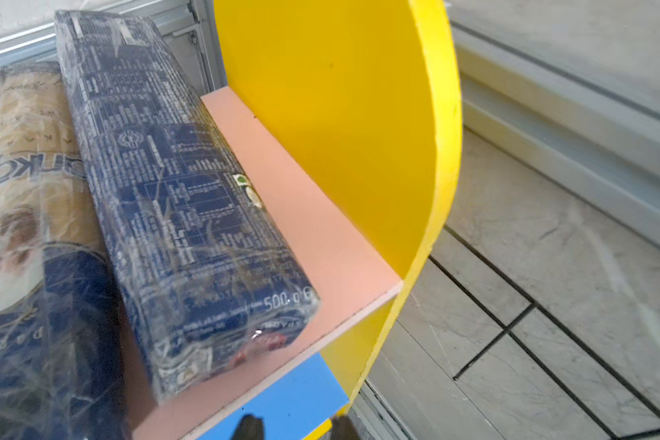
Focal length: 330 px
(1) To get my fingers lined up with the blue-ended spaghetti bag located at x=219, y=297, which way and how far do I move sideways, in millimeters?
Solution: 25 mm to the left
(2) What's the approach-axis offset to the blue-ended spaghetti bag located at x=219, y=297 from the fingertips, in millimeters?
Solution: 34 mm
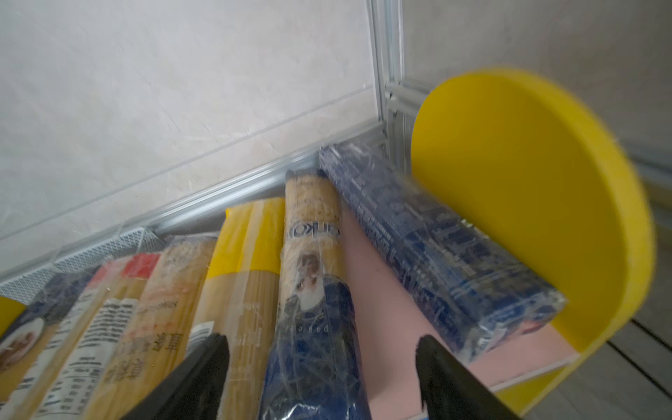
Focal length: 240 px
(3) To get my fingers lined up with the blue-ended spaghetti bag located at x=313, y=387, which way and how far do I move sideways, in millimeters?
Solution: 3 mm to the left
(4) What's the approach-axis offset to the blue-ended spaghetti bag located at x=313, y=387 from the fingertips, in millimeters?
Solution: 16 mm
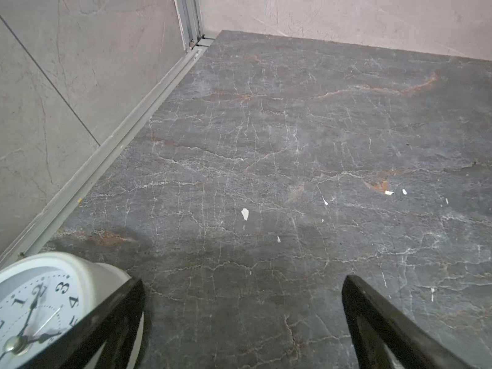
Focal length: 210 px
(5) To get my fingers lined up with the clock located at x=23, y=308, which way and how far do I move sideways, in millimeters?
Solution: 117 mm to the left
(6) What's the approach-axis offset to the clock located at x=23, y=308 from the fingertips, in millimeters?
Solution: 9 mm
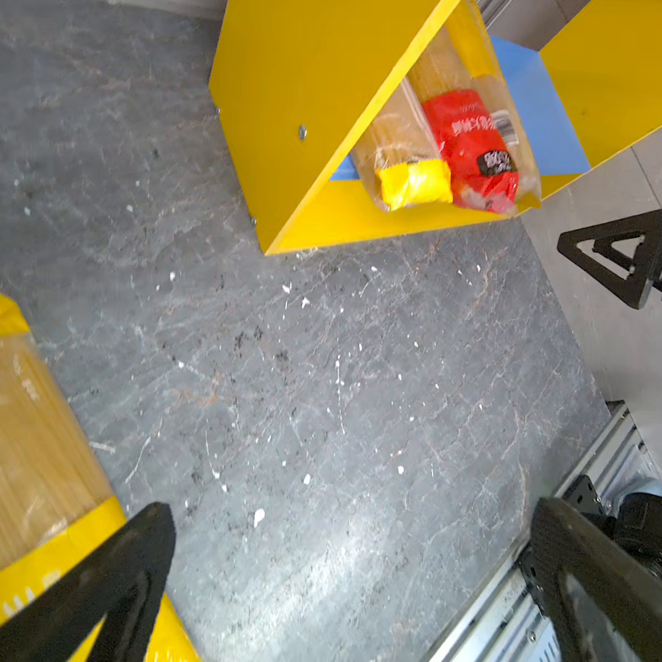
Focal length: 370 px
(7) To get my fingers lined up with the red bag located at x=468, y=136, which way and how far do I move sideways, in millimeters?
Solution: 105 mm to the right
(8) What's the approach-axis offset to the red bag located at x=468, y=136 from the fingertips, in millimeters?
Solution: 299 mm
